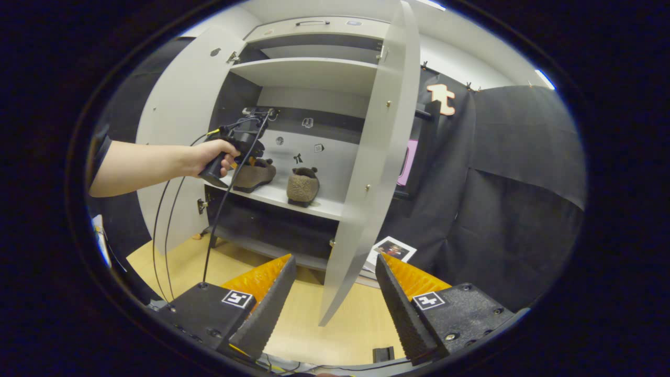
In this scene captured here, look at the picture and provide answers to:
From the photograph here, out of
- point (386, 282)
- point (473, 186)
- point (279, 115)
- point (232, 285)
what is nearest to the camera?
point (232, 285)

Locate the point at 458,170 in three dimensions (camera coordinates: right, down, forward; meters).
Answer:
(0.733, -0.147, 0.794)

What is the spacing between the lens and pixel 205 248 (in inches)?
19.10

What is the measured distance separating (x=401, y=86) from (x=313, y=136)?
583 mm

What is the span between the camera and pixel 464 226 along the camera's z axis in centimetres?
80.7

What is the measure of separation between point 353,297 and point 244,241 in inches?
16.64

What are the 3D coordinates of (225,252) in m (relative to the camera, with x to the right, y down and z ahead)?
(-0.438, 0.266, 0.515)

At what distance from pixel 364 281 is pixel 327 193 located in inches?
15.83

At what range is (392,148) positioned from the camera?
0.115 metres

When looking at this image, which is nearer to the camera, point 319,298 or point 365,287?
point 319,298

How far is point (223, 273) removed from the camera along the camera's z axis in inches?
16.25

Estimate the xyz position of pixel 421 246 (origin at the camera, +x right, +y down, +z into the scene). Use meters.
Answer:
(0.612, 0.439, 1.026)

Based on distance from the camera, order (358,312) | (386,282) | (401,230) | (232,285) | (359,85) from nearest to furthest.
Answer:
1. (232,285)
2. (386,282)
3. (358,312)
4. (359,85)
5. (401,230)

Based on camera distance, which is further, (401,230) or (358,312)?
(401,230)

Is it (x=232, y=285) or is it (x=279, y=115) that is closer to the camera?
(x=232, y=285)

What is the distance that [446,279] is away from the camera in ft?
2.713

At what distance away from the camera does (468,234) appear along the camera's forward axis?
30.16 inches

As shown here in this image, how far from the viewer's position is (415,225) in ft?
3.217

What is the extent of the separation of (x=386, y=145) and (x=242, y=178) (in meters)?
0.382

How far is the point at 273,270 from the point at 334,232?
0.559 meters

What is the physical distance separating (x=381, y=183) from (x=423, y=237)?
1108mm

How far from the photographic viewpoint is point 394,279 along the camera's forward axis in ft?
0.312

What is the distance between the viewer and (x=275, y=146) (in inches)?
26.32
